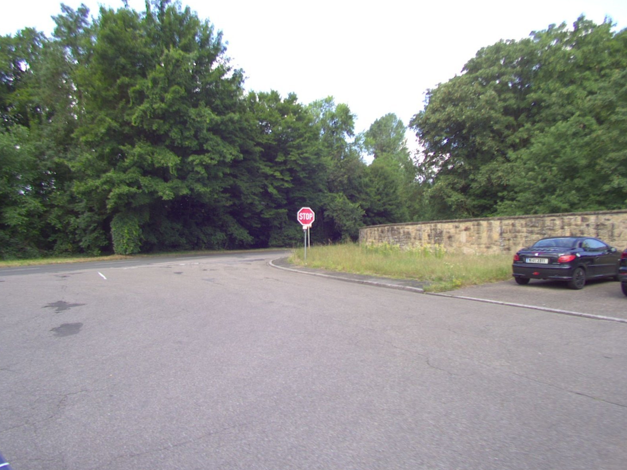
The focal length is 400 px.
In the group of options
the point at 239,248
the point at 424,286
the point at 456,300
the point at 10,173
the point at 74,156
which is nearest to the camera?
the point at 456,300

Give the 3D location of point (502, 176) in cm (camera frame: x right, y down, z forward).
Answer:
(1540, -469, 3384)

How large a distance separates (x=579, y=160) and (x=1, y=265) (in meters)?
35.0

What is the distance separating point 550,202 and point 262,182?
77.5ft

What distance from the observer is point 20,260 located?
2622 centimetres

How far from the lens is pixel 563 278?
10901 millimetres

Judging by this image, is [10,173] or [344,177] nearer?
[10,173]

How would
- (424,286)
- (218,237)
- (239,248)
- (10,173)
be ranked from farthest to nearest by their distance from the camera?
(239,248) → (218,237) → (10,173) → (424,286)

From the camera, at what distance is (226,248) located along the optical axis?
130 feet

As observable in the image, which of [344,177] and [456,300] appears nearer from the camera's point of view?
[456,300]

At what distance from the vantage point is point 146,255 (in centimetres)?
3201

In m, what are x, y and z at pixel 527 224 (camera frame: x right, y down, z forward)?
(9.85, -0.47, 19.24)

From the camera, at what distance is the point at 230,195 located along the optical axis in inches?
1463

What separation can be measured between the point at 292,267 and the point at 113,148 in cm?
1650

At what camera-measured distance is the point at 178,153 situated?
95.3ft

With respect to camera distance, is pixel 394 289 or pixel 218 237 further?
pixel 218 237

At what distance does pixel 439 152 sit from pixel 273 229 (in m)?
20.4

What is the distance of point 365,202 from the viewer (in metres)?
70.7

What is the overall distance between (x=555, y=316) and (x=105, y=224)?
3319 cm

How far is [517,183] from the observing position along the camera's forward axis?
2943 centimetres

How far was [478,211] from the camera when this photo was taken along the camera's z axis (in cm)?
3731

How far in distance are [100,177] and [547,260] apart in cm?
2663

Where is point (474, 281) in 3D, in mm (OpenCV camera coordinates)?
(4817, 1378, 12373)
